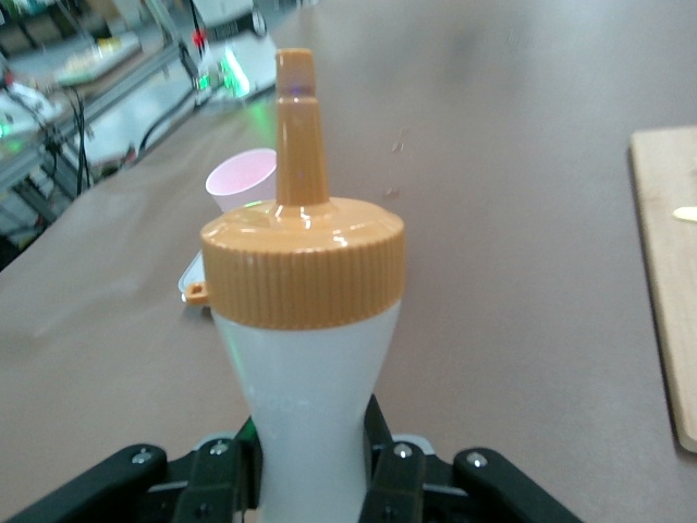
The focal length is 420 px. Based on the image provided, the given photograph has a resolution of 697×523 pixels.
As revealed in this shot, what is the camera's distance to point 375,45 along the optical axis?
2.982ft

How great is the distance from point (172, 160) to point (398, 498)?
822 millimetres

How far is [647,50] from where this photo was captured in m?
0.568

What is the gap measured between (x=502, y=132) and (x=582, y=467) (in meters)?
0.406

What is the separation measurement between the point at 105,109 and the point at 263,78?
0.889 metres

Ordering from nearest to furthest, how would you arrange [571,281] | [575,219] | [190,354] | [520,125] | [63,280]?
1. [571,281]
2. [575,219]
3. [190,354]
4. [520,125]
5. [63,280]

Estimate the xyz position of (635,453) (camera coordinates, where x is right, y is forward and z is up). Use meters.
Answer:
(0.174, 0.255, -0.117)

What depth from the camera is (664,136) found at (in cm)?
41.9

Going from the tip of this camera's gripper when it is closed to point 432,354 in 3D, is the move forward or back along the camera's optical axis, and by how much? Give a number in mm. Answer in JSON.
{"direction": "forward", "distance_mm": 181}

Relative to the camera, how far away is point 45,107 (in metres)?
1.364

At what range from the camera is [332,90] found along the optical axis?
79.9 cm

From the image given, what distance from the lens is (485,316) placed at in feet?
1.165

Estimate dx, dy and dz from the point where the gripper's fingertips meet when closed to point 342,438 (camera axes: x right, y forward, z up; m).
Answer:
(0.008, -0.042, 0.009)

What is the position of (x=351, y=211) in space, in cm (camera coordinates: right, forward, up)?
(0.0, 10.8, 1.3)

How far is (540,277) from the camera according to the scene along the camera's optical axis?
366 mm

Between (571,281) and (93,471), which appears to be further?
(571,281)

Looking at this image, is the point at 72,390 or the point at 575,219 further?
the point at 72,390

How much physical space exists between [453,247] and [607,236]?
0.136 m

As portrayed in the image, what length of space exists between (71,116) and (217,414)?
1.427 metres

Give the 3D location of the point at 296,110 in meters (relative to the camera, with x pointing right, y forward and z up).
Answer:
(-0.013, 0.099, 0.036)

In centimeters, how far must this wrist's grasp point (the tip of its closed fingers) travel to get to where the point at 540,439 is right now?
18.6

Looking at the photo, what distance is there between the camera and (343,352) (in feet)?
0.338

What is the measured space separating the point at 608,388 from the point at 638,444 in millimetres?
38

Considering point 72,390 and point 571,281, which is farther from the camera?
point 72,390

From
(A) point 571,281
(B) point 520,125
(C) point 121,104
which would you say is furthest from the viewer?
(C) point 121,104

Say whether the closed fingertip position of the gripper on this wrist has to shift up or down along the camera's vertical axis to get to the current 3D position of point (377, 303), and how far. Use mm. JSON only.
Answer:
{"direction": "up", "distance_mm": 50}

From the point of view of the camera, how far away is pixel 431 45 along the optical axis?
81.2cm
